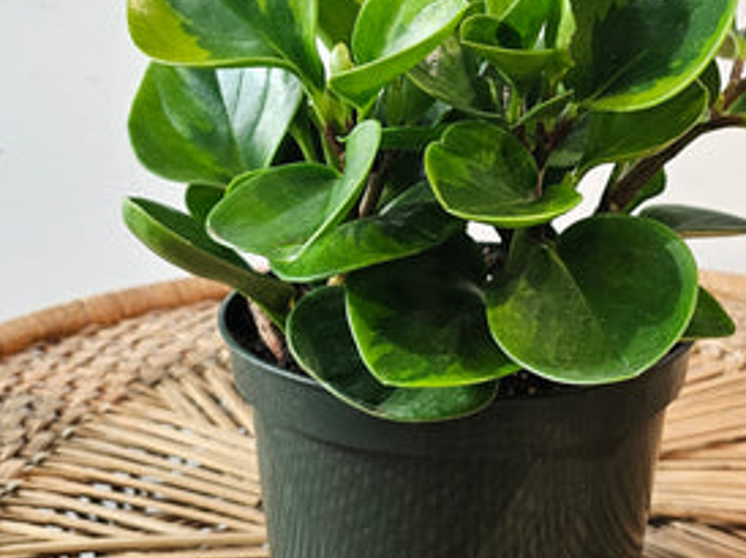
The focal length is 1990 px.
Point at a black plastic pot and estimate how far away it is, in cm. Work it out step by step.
Pixel: (453, 534)
Endpoints: (268, 513), (638, 556)
Span in the image = √((638 − 268)² + (556 − 513)²) = 372 px
Real span ≈ 12.4 cm
Distance from the camera = focal length × real span ÷ span in the image = 1990 × 12.4 ÷ 372 = 66.3 cm
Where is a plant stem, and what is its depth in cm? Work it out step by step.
Pixel: (657, 161)
Endpoints: (600, 208), (728, 112)
Span in the image = √((728 − 600)² + (208 − 112)²) = 160 px
Real span ≈ 5.4 cm
Distance from the camera = focal length × real span ÷ span in the image = 1990 × 5.4 ÷ 160 = 67.2 cm
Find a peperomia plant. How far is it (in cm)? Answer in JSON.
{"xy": [499, 129], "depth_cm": 61.2}
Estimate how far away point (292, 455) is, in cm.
66.6
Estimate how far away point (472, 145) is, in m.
0.603
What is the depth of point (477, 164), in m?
0.601
